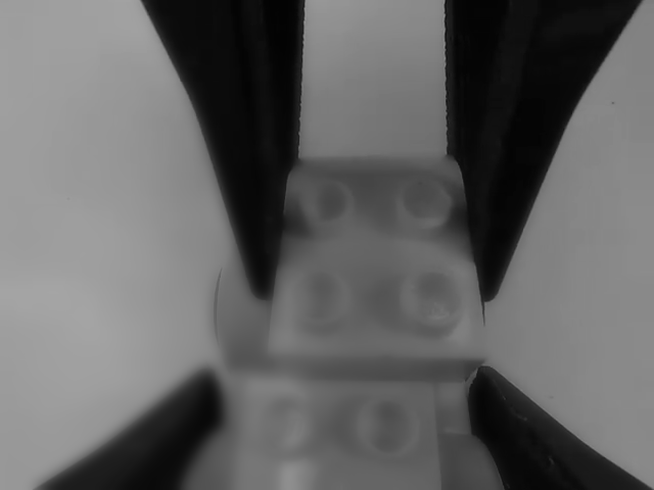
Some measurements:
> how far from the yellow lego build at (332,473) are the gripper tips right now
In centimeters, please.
3.7 cm.
